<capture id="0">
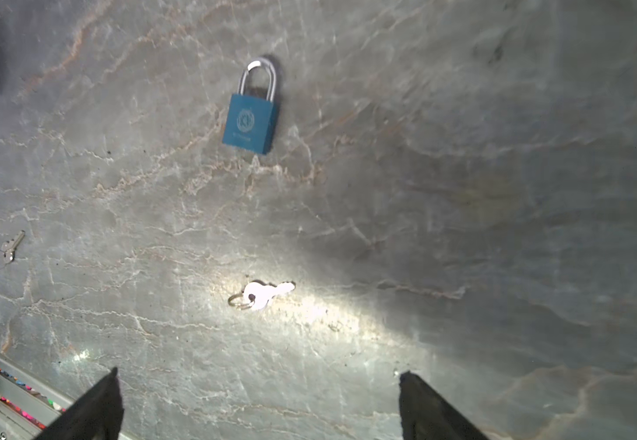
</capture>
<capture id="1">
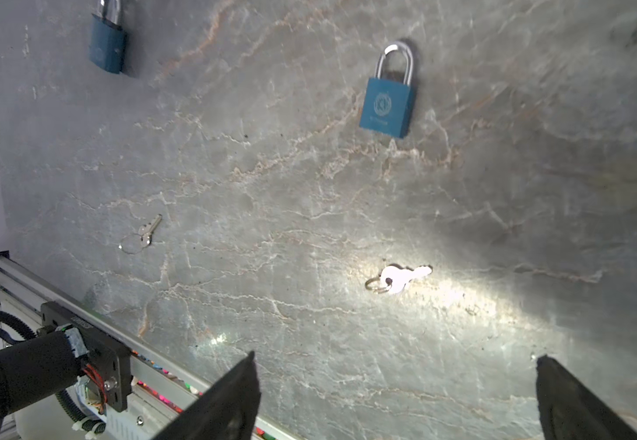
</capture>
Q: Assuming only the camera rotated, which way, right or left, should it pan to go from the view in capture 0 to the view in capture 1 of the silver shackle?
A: left
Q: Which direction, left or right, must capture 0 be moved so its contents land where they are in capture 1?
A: right
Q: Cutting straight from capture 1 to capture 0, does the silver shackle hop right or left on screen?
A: left
